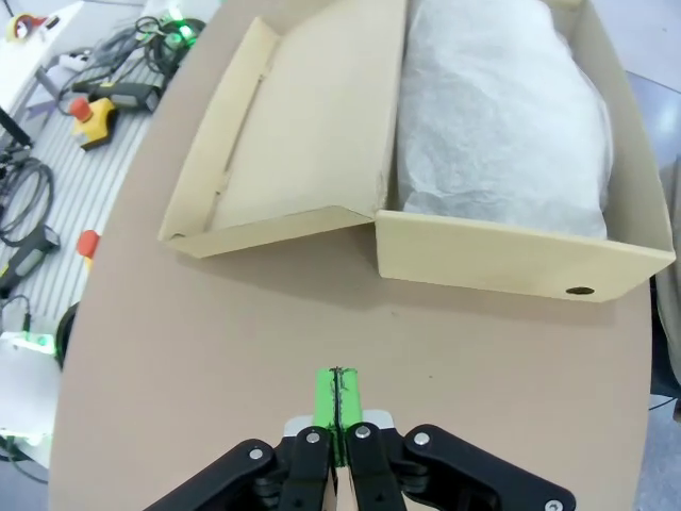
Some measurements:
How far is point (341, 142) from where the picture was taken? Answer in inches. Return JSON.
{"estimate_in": 10.7}
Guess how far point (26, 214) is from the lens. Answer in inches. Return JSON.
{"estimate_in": 24.4}
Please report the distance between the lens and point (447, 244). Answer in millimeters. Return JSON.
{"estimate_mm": 239}
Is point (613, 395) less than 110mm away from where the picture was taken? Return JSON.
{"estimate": false}
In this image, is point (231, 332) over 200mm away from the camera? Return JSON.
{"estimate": true}
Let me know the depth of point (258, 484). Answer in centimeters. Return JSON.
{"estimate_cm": 9.1}
